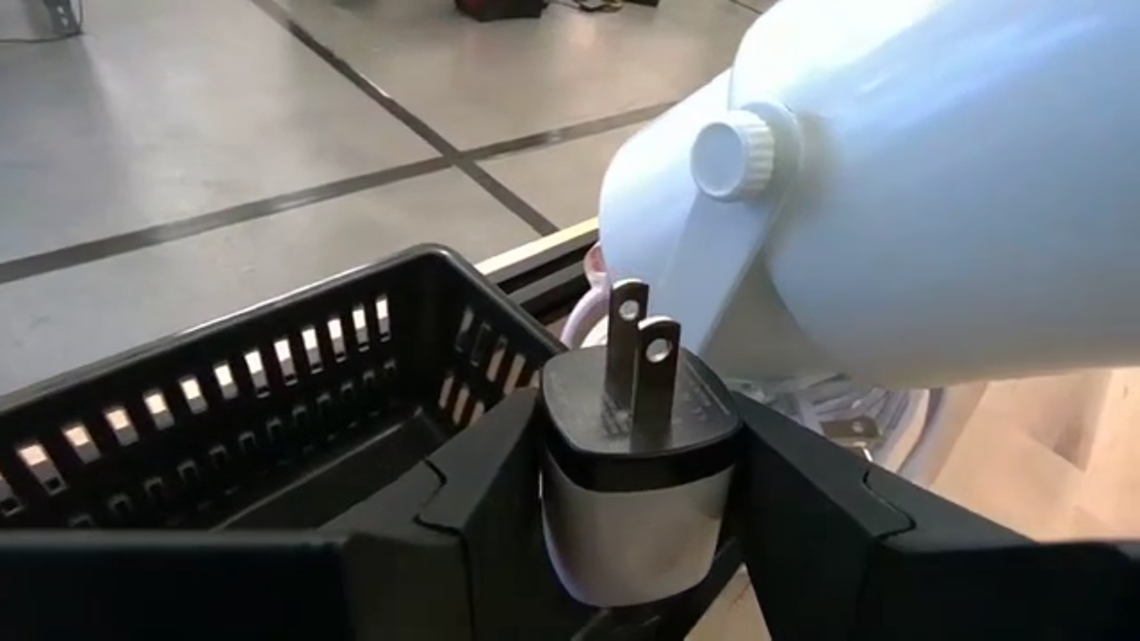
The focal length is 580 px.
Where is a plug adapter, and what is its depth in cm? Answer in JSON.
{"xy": [643, 421], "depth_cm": 8.9}
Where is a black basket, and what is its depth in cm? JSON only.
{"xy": [424, 335], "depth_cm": 17.6}
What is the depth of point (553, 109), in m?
2.472
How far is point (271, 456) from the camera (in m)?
0.165
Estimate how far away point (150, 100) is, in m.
1.886
